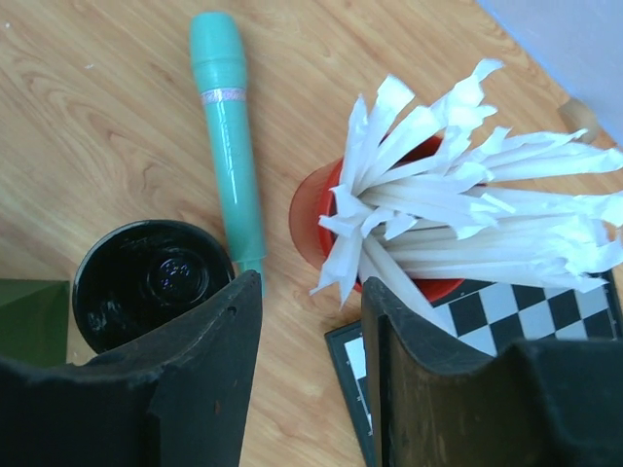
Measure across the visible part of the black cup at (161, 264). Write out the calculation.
Physical size ≈ 8.5 cm
Edges: (73, 311), (212, 238)
Size in pixels = sqrt((212 - 73)^2 + (311 - 238)^2) = 157 px
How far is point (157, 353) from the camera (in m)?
0.078
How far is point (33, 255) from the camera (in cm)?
33.6
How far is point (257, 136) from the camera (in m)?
0.376
